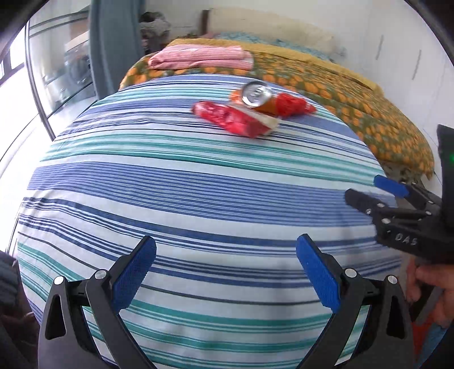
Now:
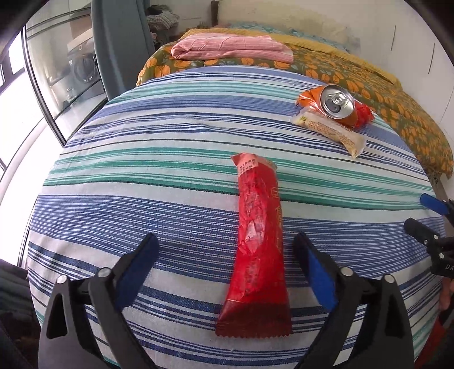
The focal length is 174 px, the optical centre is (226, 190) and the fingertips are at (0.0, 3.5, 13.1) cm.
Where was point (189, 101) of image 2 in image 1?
[146, 103]
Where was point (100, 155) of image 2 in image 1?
[82, 140]
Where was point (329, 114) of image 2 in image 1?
[246, 104]
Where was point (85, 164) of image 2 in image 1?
[72, 145]
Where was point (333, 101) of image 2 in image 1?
[252, 93]
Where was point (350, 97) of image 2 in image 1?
[277, 91]
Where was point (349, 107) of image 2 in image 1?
[266, 97]
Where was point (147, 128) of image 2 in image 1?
[115, 122]
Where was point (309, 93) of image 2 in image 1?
[239, 91]
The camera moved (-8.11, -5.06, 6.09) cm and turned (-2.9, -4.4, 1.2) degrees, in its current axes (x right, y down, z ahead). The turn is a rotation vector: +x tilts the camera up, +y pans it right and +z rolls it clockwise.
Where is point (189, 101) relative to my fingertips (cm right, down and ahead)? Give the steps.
Same point in image 1: (146, 103)
Lens distortion: too large to triangulate
Depth by eye ≈ 23.3 cm
Right of the camera ≈ -5.6 cm
Down from the camera ≈ -13.3 cm
From the fingertips = (right, down, depth) − fingertips = (-5.6, -13.3, 23.3) − (0.0, 3.5, 13.1) = (-5.6, -16.8, 10.2) cm
Between the fingers? no
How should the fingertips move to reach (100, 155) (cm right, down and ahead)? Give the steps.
Same point in image 1: (82, 140)
Lens distortion: too large to triangulate
Depth by eye ≈ 17.0 cm
Right of the camera ≈ -15.5 cm
Down from the camera ≈ -4.2 cm
From the fingertips = (right, down, depth) − fingertips = (-15.5, -4.2, 17.0) − (0.0, 3.5, 13.1) = (-15.5, -7.7, 3.9) cm
Between the fingers? no
